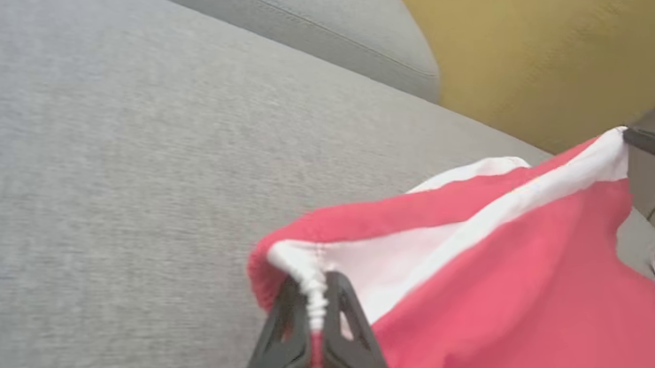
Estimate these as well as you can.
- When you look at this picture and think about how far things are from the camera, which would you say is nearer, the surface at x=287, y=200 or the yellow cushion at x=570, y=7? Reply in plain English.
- When the surface at x=287, y=200 and the yellow cushion at x=570, y=7 are compared by distance to the camera, the closer is the surface at x=287, y=200.
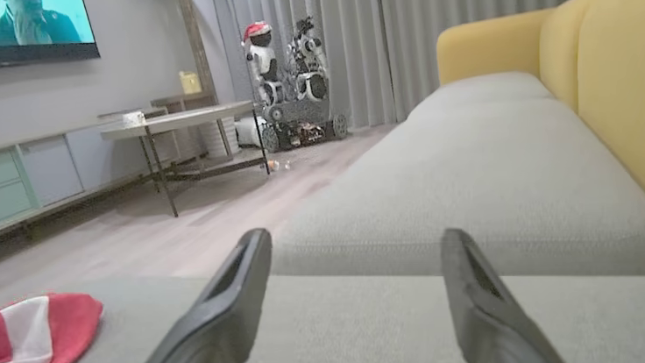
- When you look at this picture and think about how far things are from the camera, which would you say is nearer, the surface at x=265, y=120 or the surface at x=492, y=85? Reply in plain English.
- When the surface at x=265, y=120 and the surface at x=492, y=85 are compared by distance to the camera, the closer is the surface at x=492, y=85.
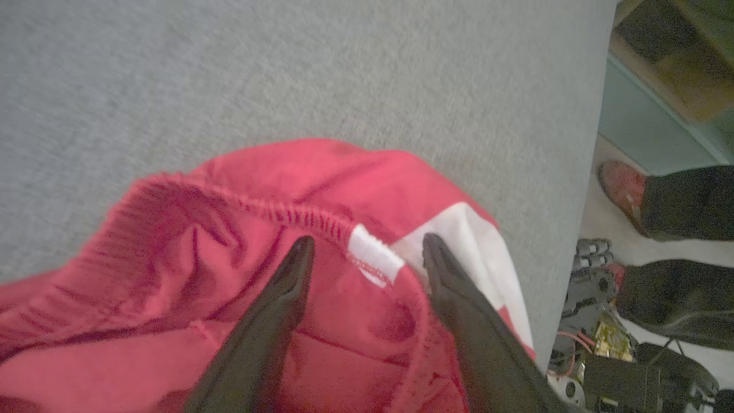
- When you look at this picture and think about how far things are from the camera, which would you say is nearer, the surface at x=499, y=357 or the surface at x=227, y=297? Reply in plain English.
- When the surface at x=499, y=357 and the surface at x=227, y=297 are compared by distance to the camera, the closer is the surface at x=499, y=357.
